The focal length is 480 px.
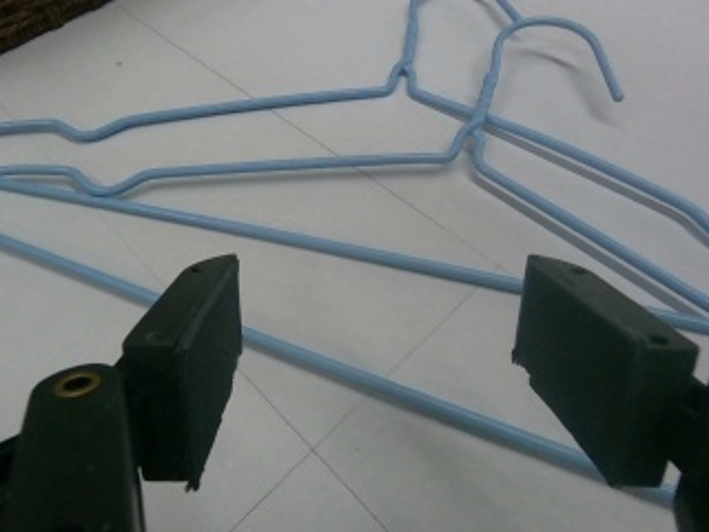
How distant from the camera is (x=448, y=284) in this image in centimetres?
17.6

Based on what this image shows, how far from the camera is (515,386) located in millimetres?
155

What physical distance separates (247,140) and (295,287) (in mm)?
83

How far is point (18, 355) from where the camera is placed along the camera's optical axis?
16.4 cm

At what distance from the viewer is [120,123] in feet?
0.741

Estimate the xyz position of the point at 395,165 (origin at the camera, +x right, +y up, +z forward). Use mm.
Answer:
(17, 44, 209)

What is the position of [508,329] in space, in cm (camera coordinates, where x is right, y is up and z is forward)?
(5.2, -2.1, 16.6)

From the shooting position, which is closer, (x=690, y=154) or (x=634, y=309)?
(x=634, y=309)

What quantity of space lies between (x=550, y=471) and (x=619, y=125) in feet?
0.515

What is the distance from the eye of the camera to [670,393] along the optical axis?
0.230 ft

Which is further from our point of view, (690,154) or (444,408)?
(690,154)

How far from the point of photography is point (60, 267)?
7.23 inches

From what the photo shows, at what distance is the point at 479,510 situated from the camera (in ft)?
0.444

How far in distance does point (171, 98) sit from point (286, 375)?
0.161 m

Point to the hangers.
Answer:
(311, 167)

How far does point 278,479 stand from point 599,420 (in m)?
0.096

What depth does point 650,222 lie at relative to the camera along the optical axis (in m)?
0.189

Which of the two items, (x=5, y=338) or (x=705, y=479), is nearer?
(x=705, y=479)
